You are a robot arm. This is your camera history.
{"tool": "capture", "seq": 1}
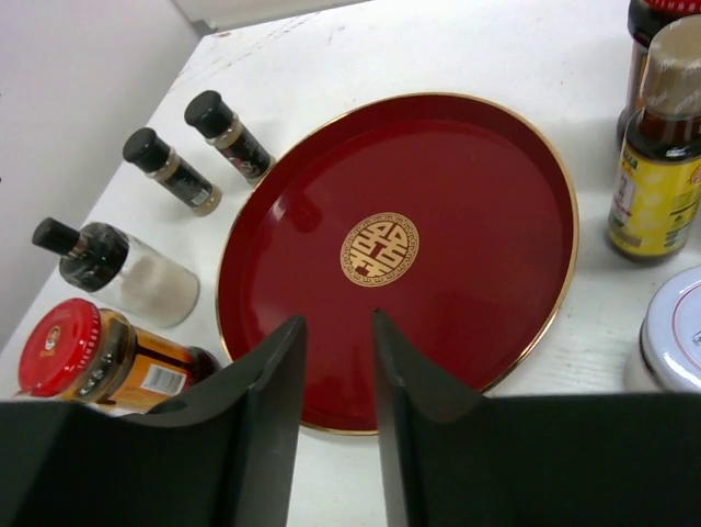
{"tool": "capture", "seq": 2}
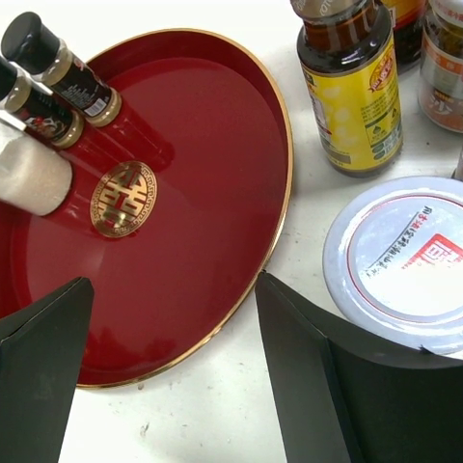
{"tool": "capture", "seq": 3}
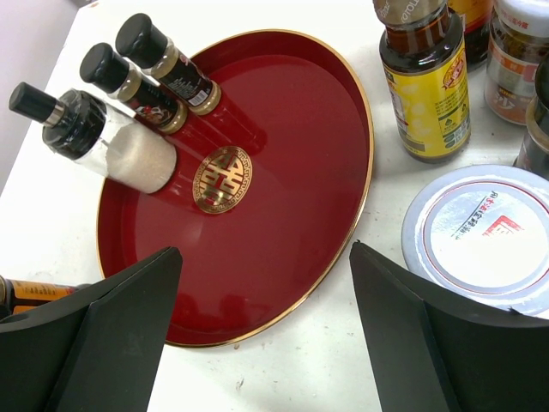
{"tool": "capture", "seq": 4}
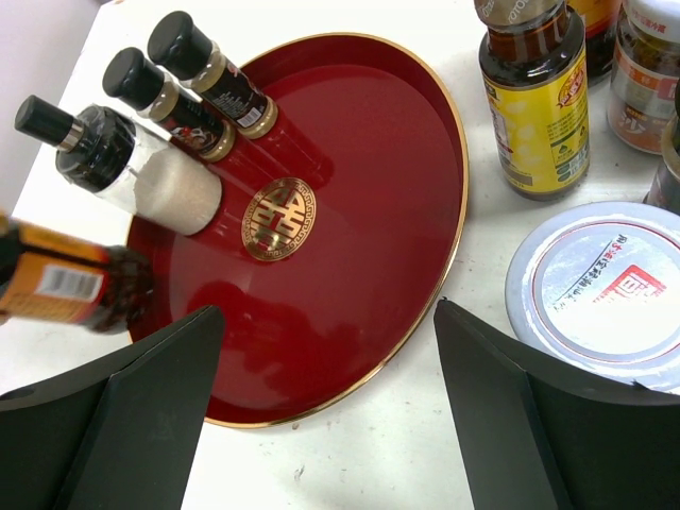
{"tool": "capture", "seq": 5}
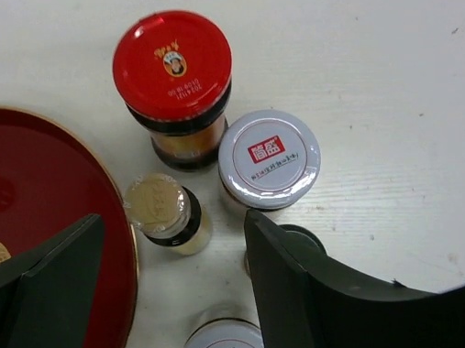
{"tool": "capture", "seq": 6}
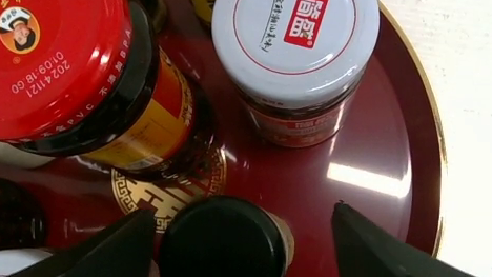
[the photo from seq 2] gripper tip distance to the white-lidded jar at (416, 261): 0.086 m.
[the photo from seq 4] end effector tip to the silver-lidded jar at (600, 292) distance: 0.088 m.
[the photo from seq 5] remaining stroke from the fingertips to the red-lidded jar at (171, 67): 0.089 m.
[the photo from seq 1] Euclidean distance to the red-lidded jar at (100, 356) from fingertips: 0.199 m.
